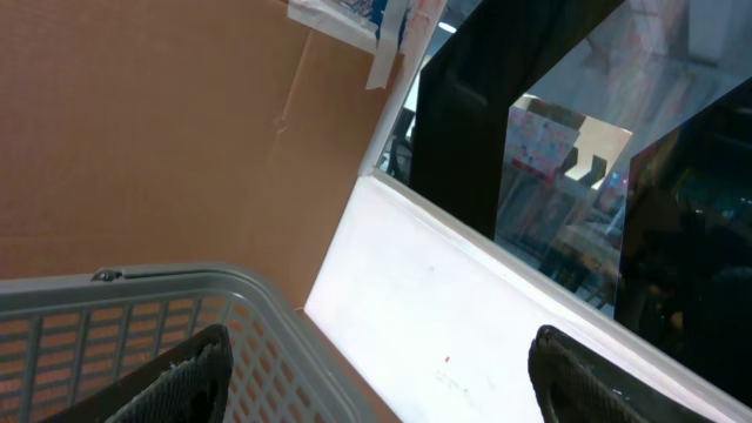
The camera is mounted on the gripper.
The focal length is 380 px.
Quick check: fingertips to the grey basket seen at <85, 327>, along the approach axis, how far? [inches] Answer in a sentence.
The grey basket seen at <85, 327> lies ahead of the gripper tips, along the gripper axis, by 8.3 inches.

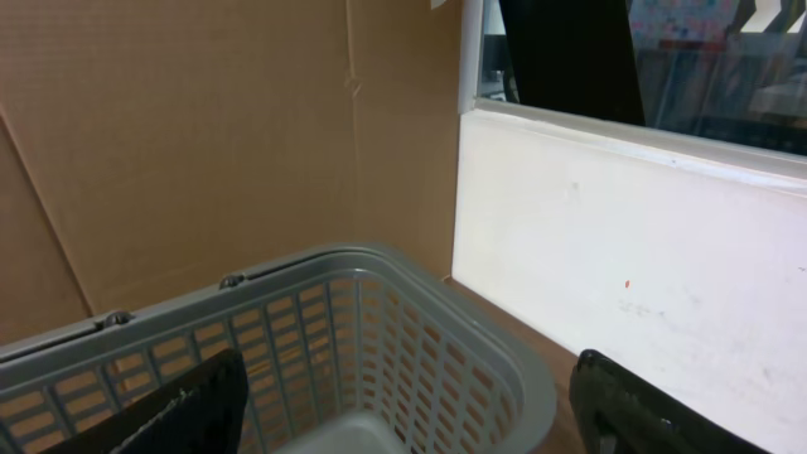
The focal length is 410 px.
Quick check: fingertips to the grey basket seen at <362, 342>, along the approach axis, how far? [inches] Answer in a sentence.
The grey basket seen at <362, 342> lies ahead of the gripper tips, along the gripper axis, by 12.4 inches.

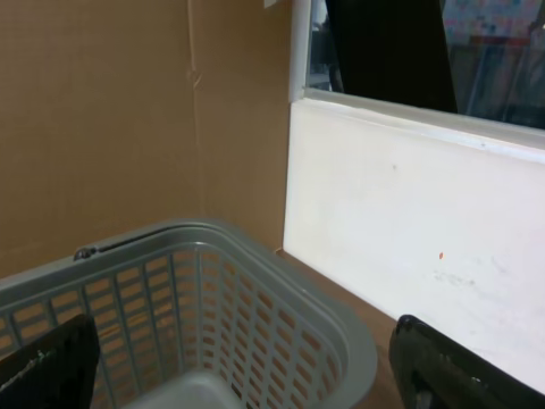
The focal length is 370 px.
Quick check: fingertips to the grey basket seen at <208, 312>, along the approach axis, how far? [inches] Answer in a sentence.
The grey basket seen at <208, 312> lies ahead of the gripper tips, along the gripper axis, by 12.3 inches.

